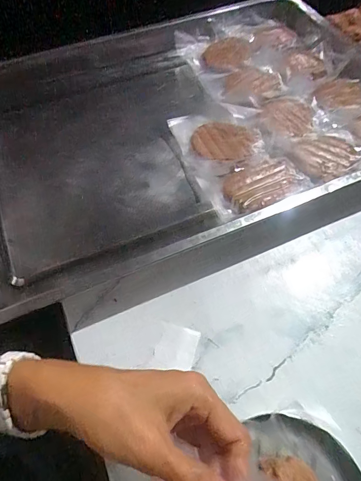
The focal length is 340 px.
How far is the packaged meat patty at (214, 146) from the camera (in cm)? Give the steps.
Endpoints: (168, 126), (263, 145)
Physical size ≈ 12.4 cm
Size in the image = √((263 - 168)² + (145 - 126)²) = 97 px
Depth = focal length × physical size / size in the image = 340 × 12.4 / 97 = 43.5 cm
